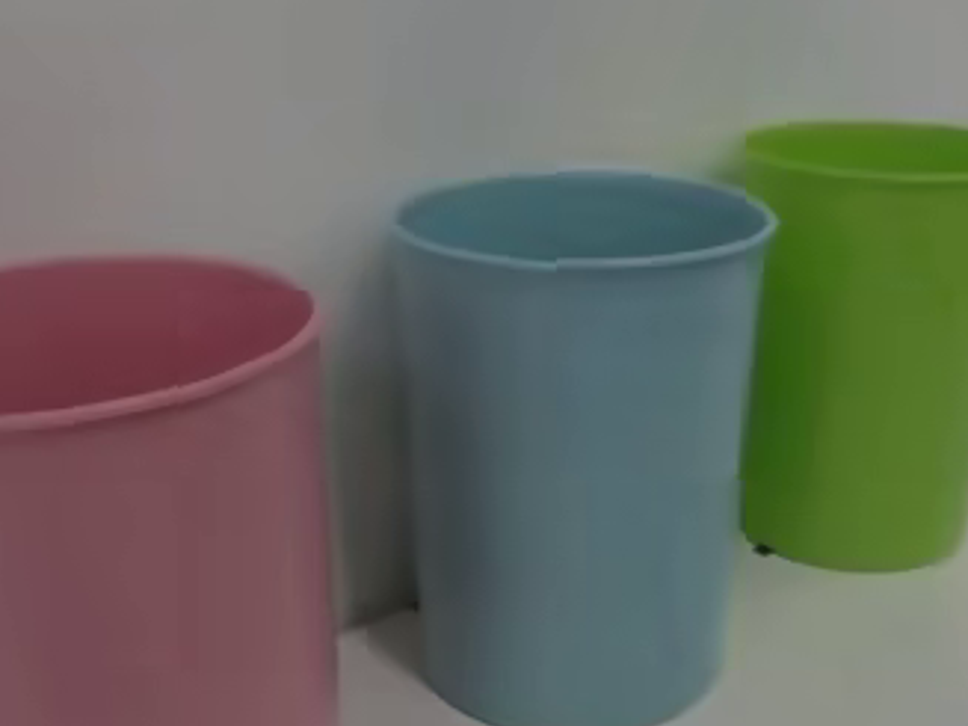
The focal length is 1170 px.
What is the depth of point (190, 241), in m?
0.490
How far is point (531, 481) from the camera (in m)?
0.476
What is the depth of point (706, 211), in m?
0.540
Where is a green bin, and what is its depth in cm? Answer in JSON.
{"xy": [883, 333], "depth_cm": 60.2}
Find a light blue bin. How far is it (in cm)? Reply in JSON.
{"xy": [575, 443], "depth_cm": 46.5}
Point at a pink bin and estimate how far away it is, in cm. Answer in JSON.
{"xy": [78, 626], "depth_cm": 33.8}
